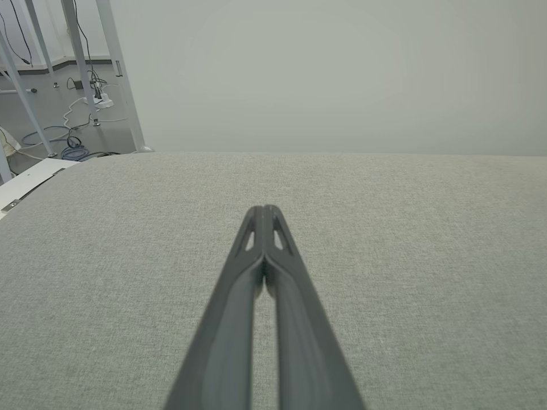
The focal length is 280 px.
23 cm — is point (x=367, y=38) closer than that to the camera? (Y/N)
N.

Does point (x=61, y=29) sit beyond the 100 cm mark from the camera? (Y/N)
Y.

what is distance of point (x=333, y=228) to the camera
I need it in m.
The estimated depth of point (x=333, y=228) from the camera is 0.303 m.

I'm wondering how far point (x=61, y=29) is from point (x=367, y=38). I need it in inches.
In the real scene, point (x=367, y=38) and point (x=61, y=29) are separated by 122.9 in, point to point.

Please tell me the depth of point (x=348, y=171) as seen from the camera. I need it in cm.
Point (x=348, y=171) has a depth from the camera of 40.6 cm.

